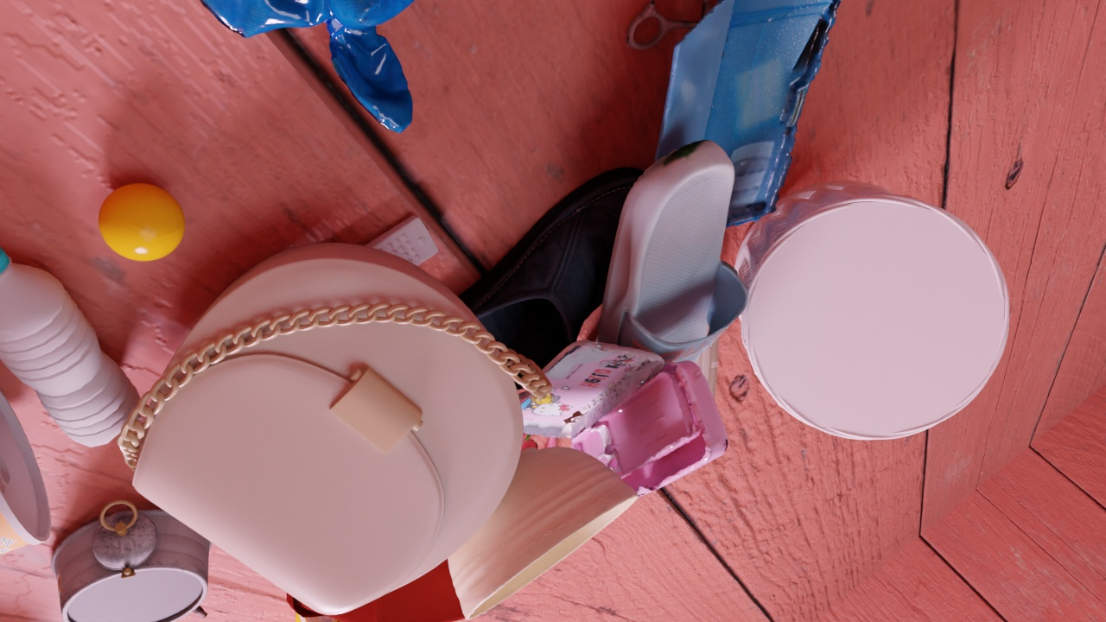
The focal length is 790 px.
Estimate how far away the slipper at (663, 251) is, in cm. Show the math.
Edges: (707, 140), (664, 360)
Actual size across the view ≈ 16.2 cm
Apparent size = √((707 − 664)² + (360 − 140)²) = 224 px
Depth = focal length × actual size ÷ apparent size = 790 × 16.2 ÷ 224 = 57.1 cm
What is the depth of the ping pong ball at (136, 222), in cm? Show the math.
Edges: (98, 222), (185, 222)
Actual size across the view ≈ 4.5 cm
Apparent size = 185 − 98 = 87 px
Depth = focal length × actual size ÷ apparent size = 790 × 4.5 ÷ 87 = 40.9 cm
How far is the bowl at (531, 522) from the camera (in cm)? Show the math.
Edges: (457, 597), (619, 476)
Actual size across the view ≈ 14.8 cm
Apparent size = √((619 − 457)² + (597 − 476)²) = 202 px
Depth = focal length × actual size ÷ apparent size = 790 × 14.8 ÷ 202 = 57.9 cm
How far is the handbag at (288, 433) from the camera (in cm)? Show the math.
Edges: (198, 320), (483, 526)
Actual size across the view ≈ 22.2 cm
Apparent size = √((483 − 198)² + (526 − 320)²) = 352 px
Depth = focal length × actual size ÷ apparent size = 790 × 22.2 ÷ 352 = 49.8 cm
